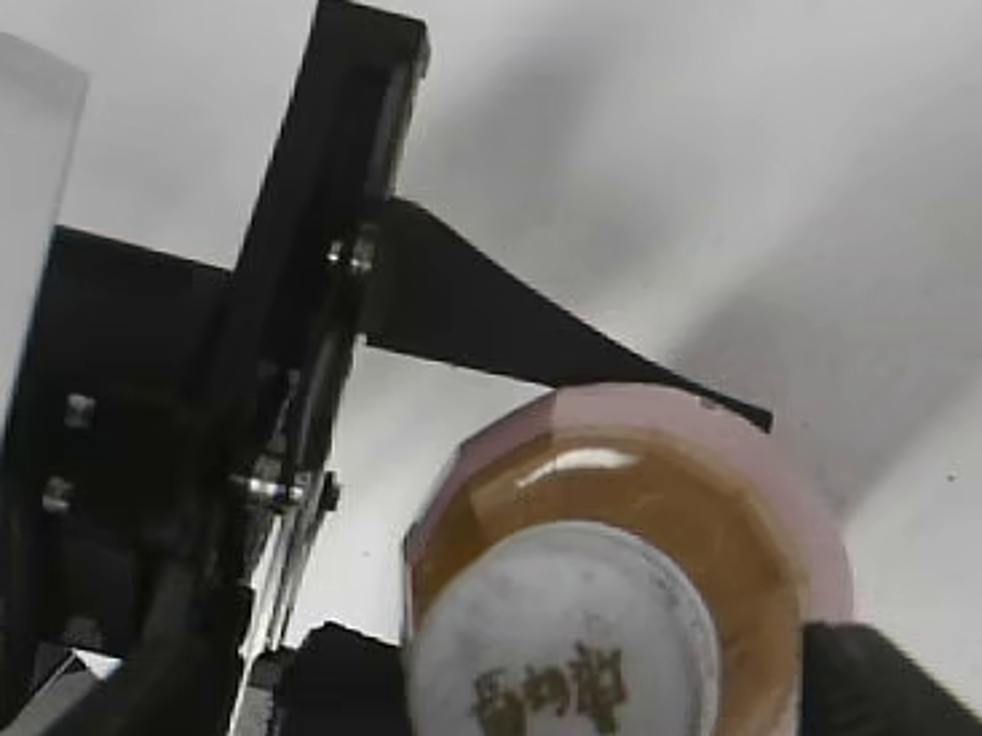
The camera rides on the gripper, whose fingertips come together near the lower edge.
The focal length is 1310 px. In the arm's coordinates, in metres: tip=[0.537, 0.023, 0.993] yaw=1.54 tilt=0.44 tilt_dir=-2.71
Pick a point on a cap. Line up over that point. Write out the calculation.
Cap: at (563, 686)
Going straight down, the gripper lands at: (524, 708)
Offset right in the picture ≈ 0.004 m
Offset up in the picture ≈ 0.002 m
Picture right, in the arm's axes = (cos(yaw), sin(yaw)) = (cos(1.54), sin(1.54)) = (0.031, 1.000)
Picture up, in the arm's axes = (-sin(yaw), cos(yaw)) = (-1.000, 0.031)
Move = offset right × picture right + offset up × picture up = 0.004 × (0.031, 1.000) + 0.002 × (-1.000, 0.031) = (-0.002, 0.004) m
Goal = tip + move = (0.537, 0.023) + (-0.002, 0.004) = (0.535, 0.027) m
Length of the move = √((-0.002)² + 0.004²) = 0.004 m
Already lined up (within 0.02 m)? 0.004 < 0.02, so yes
